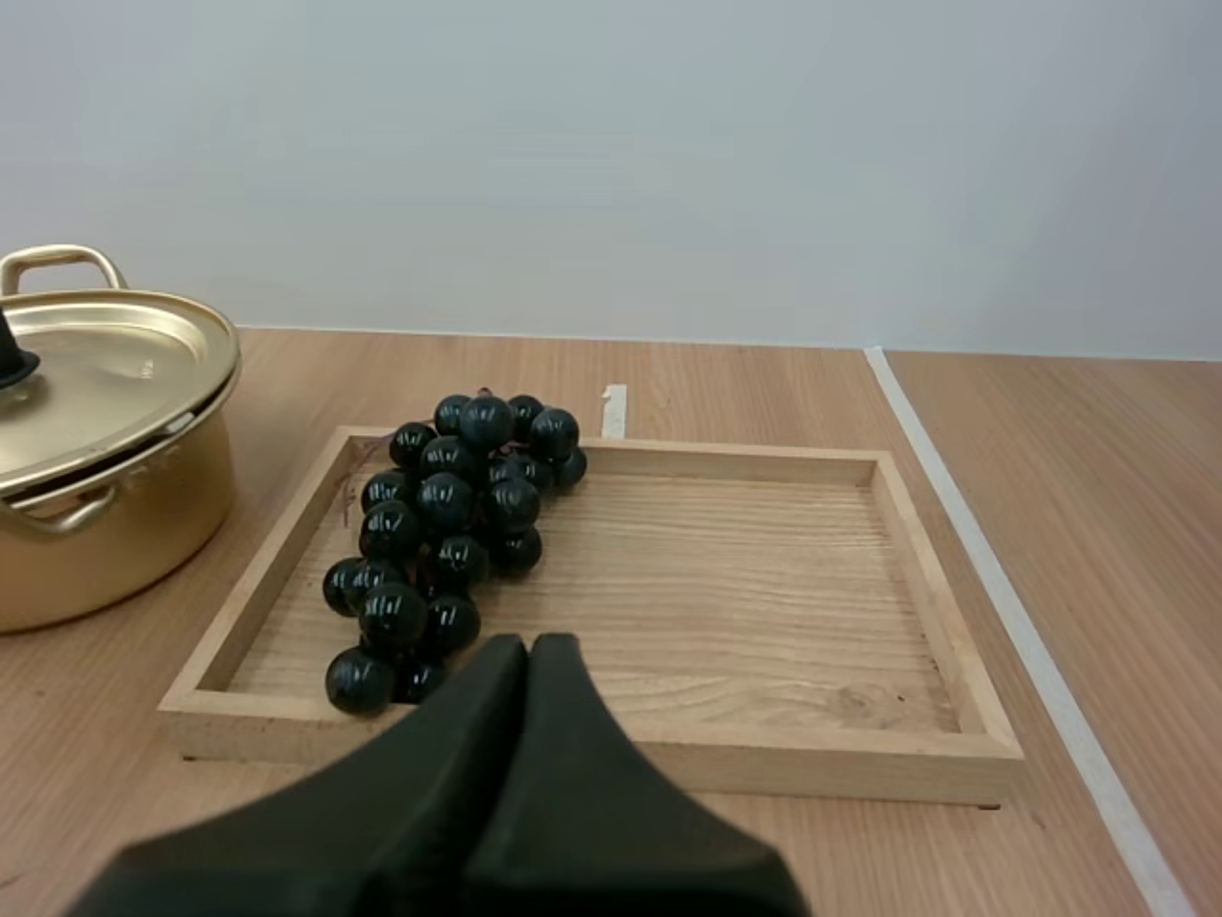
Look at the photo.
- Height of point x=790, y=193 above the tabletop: 4 inches
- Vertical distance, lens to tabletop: 9 inches
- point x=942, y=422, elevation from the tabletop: 0 inches
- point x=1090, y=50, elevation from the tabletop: 7 inches
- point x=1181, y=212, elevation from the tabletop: 4 inches
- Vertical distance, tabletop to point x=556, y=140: 5 inches
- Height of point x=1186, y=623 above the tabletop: 0 inches
